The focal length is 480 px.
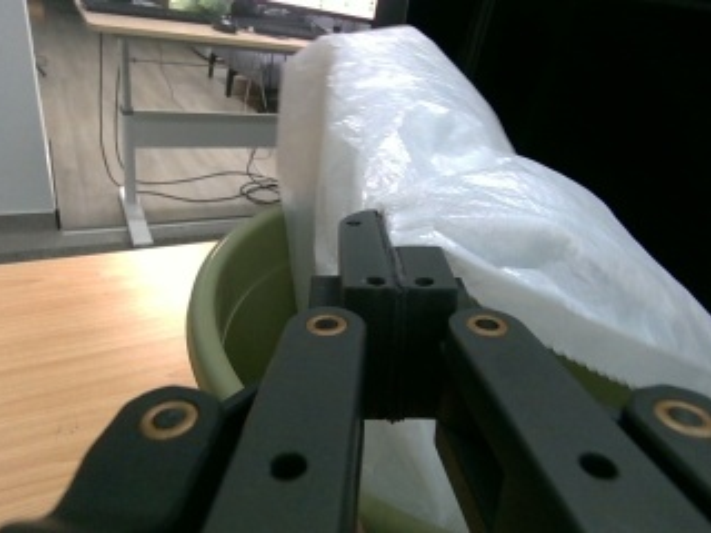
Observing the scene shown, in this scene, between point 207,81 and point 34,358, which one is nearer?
point 34,358

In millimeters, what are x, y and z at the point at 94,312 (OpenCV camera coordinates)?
(-244, 43, 444)

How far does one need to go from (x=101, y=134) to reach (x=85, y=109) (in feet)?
1.558

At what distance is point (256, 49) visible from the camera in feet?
4.866

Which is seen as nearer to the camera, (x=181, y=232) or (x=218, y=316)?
(x=218, y=316)

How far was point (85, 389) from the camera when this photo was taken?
367 mm

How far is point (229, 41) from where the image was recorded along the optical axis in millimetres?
1429

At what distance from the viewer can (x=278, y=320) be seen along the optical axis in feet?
0.832

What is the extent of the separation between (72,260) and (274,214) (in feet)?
1.249

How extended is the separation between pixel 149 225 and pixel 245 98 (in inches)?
87.54

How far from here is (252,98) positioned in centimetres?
357.0

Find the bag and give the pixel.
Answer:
(458,187)

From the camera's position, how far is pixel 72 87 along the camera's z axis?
3204mm

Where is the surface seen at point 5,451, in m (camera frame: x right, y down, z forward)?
(-0.230, 0.122, 0.311)

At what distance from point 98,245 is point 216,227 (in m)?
0.440

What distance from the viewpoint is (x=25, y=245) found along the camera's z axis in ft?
5.246

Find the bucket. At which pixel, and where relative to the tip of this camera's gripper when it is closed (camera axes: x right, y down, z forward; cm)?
[236,300], offset (-6.1, 0.9, 9.7)

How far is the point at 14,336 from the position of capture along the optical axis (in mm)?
399

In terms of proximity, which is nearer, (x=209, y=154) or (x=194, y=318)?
(x=194, y=318)
